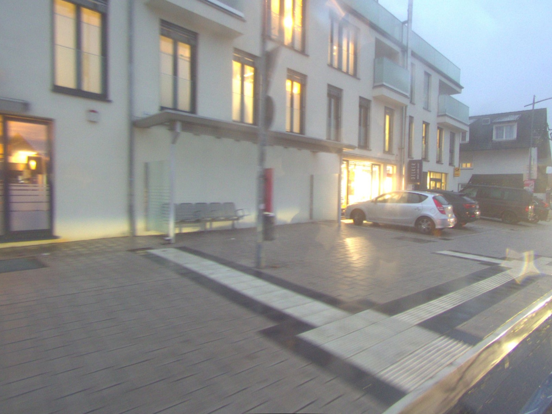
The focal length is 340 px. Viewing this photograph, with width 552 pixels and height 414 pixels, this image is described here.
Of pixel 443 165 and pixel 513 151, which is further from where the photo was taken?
pixel 513 151

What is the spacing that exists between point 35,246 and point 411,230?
11.2 m

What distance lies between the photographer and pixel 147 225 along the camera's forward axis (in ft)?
31.0

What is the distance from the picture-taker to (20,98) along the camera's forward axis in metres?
7.49

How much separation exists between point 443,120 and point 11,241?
24.3 m

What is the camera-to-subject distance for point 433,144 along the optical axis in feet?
74.0

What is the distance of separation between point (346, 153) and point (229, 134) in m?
7.53

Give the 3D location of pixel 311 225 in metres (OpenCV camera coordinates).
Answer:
(1.29, 0.67, 12.58)

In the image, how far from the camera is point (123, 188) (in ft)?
29.7

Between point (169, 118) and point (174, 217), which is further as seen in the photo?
point (174, 217)

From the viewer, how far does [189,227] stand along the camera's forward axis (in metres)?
10.4

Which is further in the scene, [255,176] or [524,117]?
[524,117]

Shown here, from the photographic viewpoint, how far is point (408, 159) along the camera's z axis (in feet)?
62.8

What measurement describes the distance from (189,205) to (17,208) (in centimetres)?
407

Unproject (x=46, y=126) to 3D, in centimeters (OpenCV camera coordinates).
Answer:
(-515, -174, 784)

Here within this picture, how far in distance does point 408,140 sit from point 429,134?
456 centimetres

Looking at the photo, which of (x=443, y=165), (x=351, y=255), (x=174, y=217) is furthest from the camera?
(x=443, y=165)

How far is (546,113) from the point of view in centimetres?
3381

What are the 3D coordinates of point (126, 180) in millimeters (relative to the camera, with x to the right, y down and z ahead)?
(-3901, -675, 9063)

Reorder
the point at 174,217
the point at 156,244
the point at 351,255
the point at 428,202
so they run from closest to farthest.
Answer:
the point at 351,255, the point at 156,244, the point at 174,217, the point at 428,202

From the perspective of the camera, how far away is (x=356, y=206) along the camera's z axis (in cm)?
1371

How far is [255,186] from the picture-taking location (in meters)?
12.1

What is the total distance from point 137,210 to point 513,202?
739 inches
